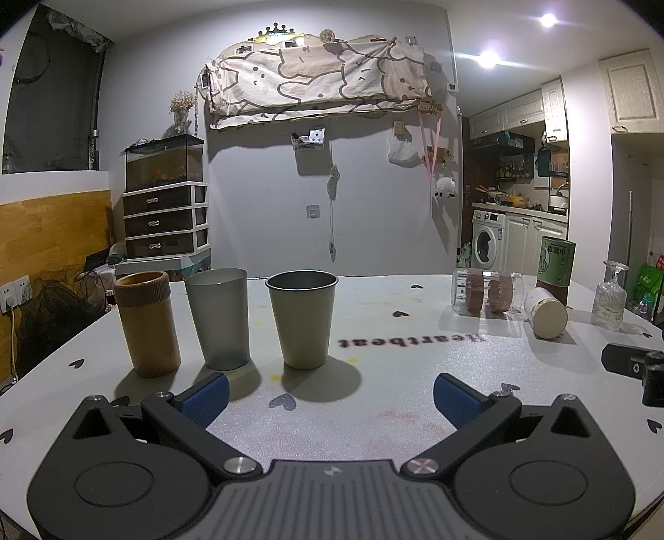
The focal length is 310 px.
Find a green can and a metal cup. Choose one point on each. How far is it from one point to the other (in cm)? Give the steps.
Green can: at (556, 256), depth ≈ 44.9 cm
Metal cup: at (301, 295), depth ≈ 32.2 cm
Difference across the image ≈ 44.7 cm
Depth difference = 44.9 - 32.2 = 12.7 cm
Total distance = sqrt(difference across the image^2 + depth difference^2) = sqrt(44.7^2 + 12.7^2) = 46.5 cm
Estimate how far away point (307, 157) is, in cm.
120.2
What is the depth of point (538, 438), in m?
0.060
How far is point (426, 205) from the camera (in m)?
1.277
